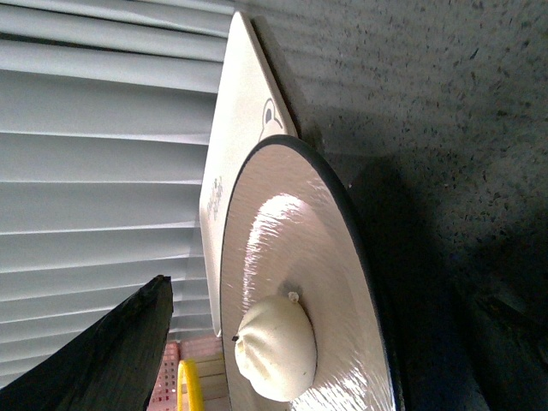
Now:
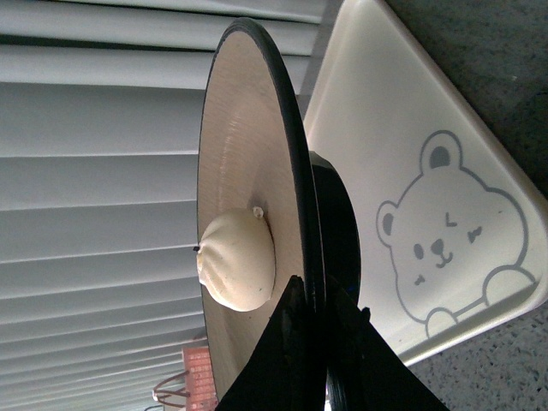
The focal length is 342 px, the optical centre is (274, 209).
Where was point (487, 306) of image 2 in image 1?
hidden
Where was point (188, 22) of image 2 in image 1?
[126, 30]
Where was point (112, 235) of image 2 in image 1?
[59, 215]
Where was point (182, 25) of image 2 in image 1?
[121, 32]
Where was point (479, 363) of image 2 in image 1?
hidden
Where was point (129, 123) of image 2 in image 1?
[77, 109]
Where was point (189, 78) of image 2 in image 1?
[128, 74]
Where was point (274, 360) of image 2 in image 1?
on the gripper
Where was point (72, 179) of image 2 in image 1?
[24, 156]
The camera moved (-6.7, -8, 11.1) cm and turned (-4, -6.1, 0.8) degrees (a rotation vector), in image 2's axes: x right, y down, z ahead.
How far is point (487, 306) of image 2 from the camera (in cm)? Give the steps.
Same point in image 1: hidden, so can't triangulate
Depth ~ 16.2 cm
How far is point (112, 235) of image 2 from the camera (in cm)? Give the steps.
Same point in image 1: (59, 215)
Lens distortion: small
With the camera's turn undone = (59, 215) rotated by (4, 6.1, -0.8) degrees = (107, 194)
Disparity in y = 194 - 235 = -41 px
Pixels from centre = 194 - 209 = -15 px
Depth = (focal length * move down - pixels from centre * move ahead) / disparity = (342 * (-8) - (-15) * 11.1) / (-41) = (-2736 - (-166.5)) / (-41) = -2569.5 / (-41) = 62.7 cm
